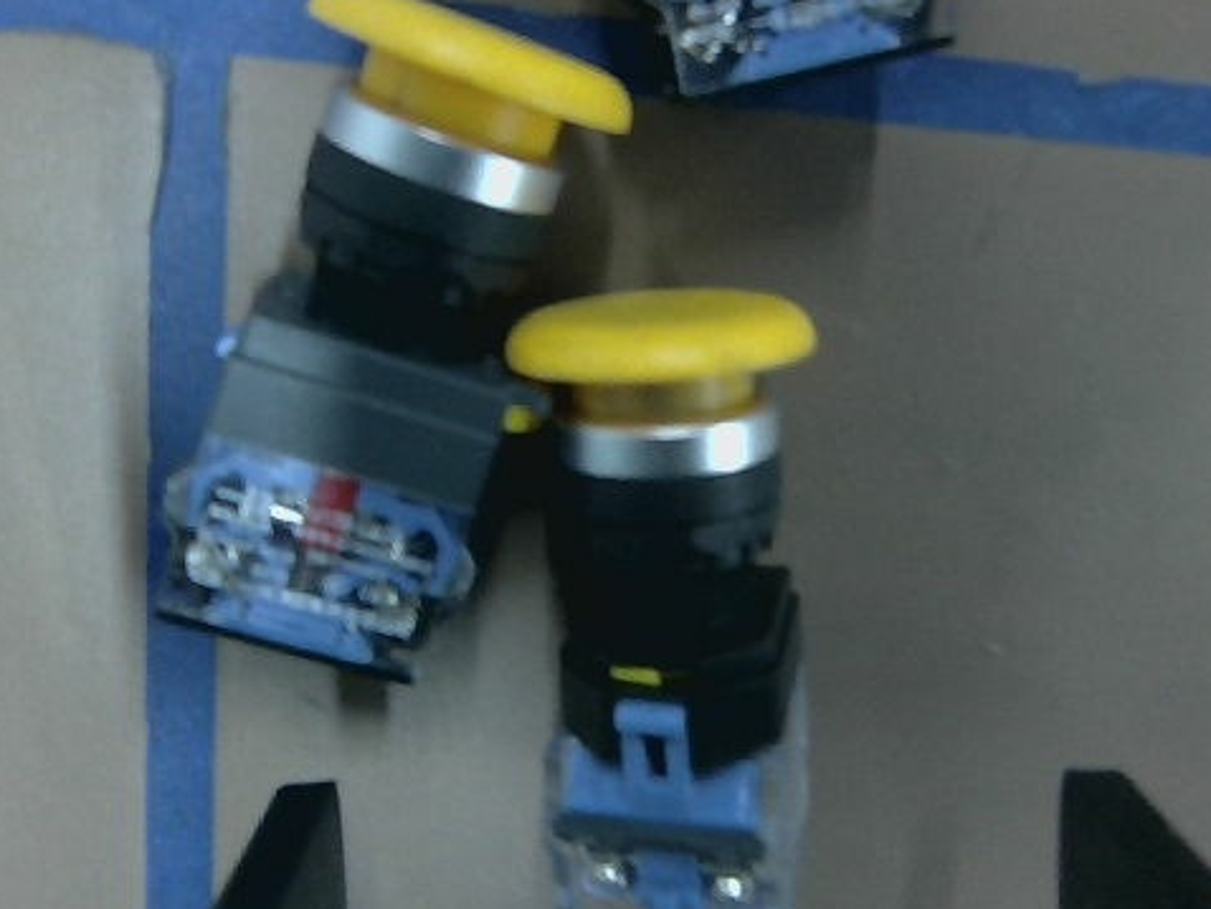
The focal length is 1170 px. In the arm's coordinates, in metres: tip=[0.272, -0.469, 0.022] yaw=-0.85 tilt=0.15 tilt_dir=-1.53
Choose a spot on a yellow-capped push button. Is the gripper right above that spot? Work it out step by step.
Yellow-capped push button: at (449, 72)
Where the gripper would land: (690, 802)
Gap right in the picture ~ -0.027 m
Gap up in the picture ~ 0.097 m
Picture right, in the arm's axes = (cos(yaw), sin(yaw)) = (cos(-0.85), sin(-0.85)) = (0.660, -0.751)
Picture up, in the arm's axes = (-sin(yaw), cos(yaw)) = (0.751, 0.660)
Move = gap right * picture right + gap up * picture up = -0.027 * (0.660, -0.751) + 0.097 * (0.751, 0.660) = (0.055, 0.084) m
Goal = tip + move = (0.272, -0.469) + (0.055, 0.084) = (0.327, -0.385) m
Distance to move = sqrt(0.055**2 + 0.084**2) = 0.100 m
Lined up (within 0.02 m)? 0.100 >= 0.02, so no
